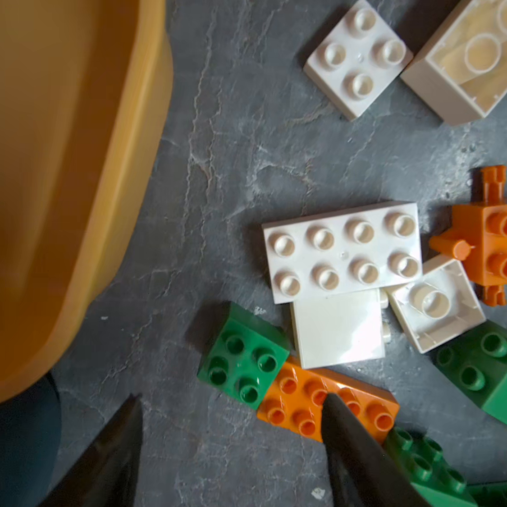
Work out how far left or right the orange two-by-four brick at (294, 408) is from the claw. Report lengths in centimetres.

Estimate: 3.1 centimetres right.

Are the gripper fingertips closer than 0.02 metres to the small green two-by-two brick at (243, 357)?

No.

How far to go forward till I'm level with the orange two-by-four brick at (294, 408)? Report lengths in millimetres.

36 millimetres or so.

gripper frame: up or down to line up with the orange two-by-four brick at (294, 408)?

You'd move down.

